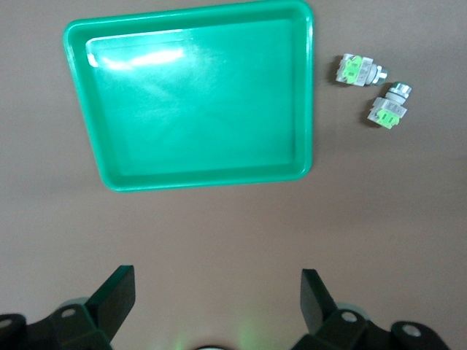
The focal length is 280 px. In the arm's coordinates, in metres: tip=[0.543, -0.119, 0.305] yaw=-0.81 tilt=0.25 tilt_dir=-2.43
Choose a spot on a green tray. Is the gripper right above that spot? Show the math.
Green tray: at (195, 96)
Spot straight below the gripper: (231, 152)
Error right in the image ≈ -0.052 m
Error up in the image ≈ 0.089 m
Image right, in the arm's axes = (cos(yaw), sin(yaw)) = (cos(-0.81), sin(-0.81)) = (0.689, -0.724)
Image up, in the arm's axes = (-sin(yaw), cos(yaw)) = (0.724, 0.689)
Move = error right * image right + error up * image up = -0.052 * (0.689, -0.724) + 0.089 * (0.724, 0.689) = (0.029, 0.099) m
New position = tip + move = (0.543, -0.119) + (0.029, 0.099) = (0.572, -0.020) m
Length of the move = sqrt(0.029^2 + 0.099^2) = 0.103 m
Lined up (within 0.02 m)? 0.103 >= 0.02, so no
